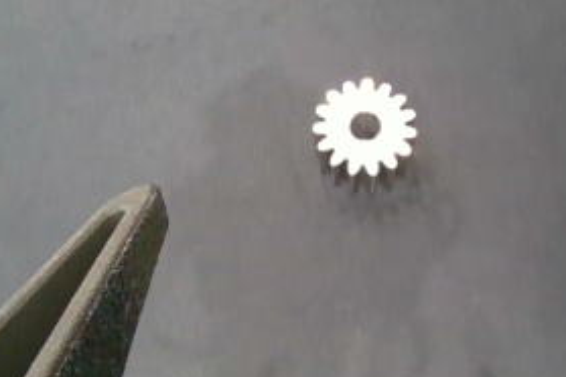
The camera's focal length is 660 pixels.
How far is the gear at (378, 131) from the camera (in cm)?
31.6
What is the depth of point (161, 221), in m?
0.124
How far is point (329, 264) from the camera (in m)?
0.334
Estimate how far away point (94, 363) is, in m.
0.091
